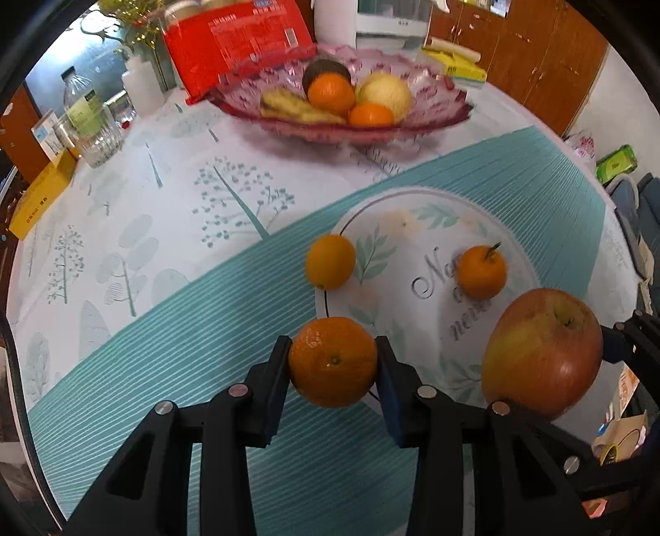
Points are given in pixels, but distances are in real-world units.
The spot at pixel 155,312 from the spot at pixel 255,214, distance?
11.4 cm
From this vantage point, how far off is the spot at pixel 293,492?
11.6 cm
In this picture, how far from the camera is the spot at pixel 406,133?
14.9 cm
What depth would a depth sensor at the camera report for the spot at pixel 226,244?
18.6 cm
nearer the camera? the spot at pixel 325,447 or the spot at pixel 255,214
The spot at pixel 325,447
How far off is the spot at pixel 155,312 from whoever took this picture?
16.2 cm
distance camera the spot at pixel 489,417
6.0 cm
